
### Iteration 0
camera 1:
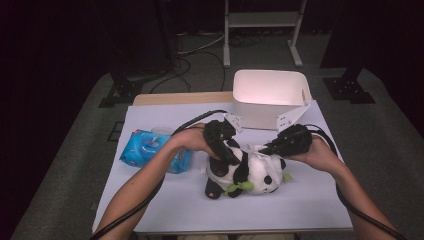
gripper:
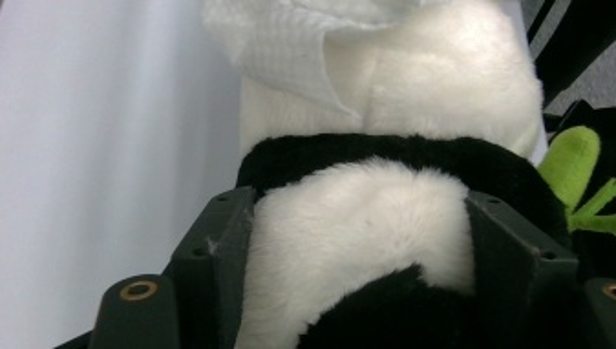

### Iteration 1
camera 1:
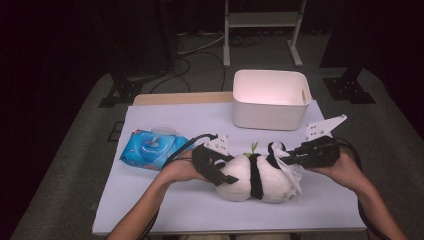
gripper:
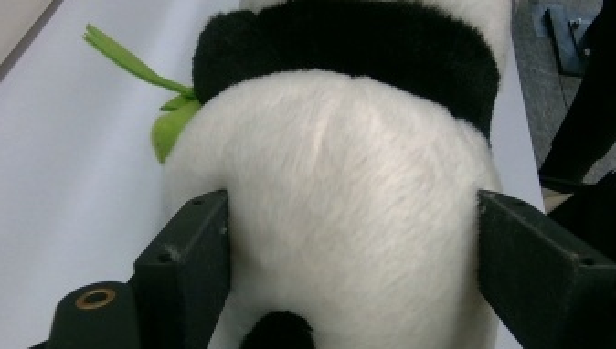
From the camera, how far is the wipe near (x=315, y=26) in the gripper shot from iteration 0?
110mm.

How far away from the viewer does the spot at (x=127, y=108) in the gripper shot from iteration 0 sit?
239mm.

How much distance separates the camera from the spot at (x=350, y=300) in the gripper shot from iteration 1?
74mm.

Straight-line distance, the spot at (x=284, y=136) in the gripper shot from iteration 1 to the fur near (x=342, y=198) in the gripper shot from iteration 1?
18mm.

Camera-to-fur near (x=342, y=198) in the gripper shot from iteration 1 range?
76mm.

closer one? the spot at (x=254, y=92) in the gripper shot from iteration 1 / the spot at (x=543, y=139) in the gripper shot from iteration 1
The spot at (x=254, y=92) in the gripper shot from iteration 1.

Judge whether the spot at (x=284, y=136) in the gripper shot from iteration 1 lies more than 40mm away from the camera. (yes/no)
Yes.

